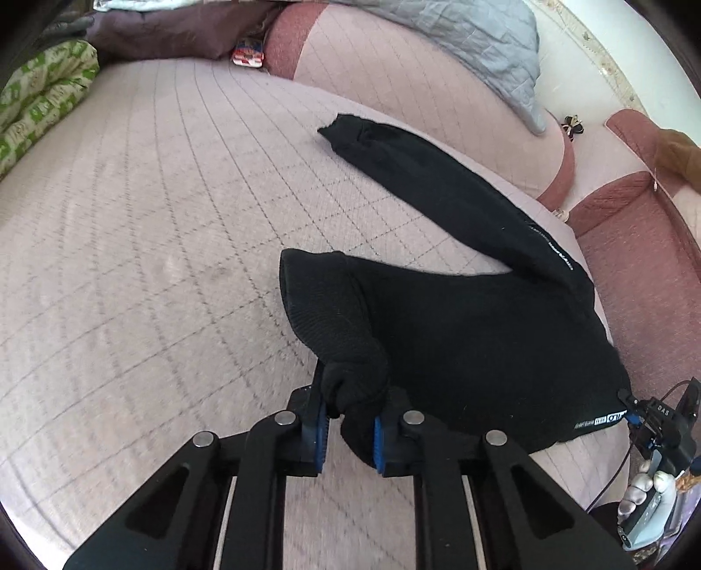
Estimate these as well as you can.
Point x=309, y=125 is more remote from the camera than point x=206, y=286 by 5.0 inches.
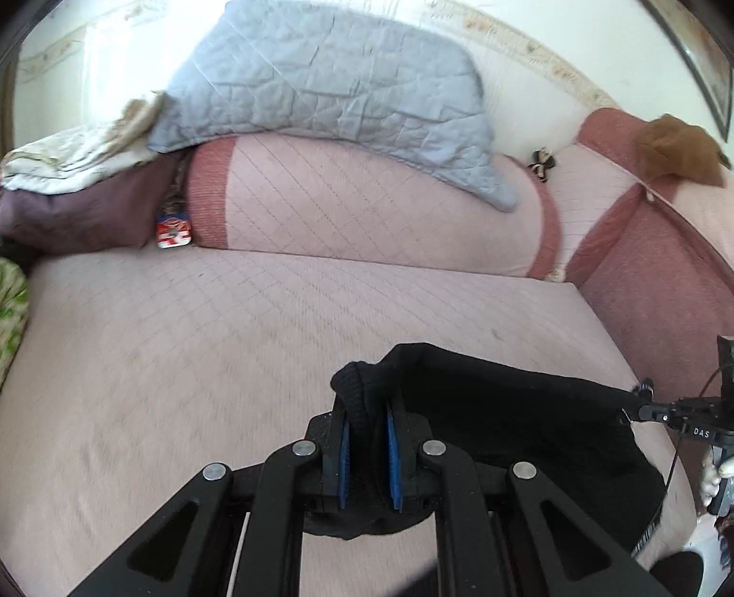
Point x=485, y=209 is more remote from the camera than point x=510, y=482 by 17.7 inches.
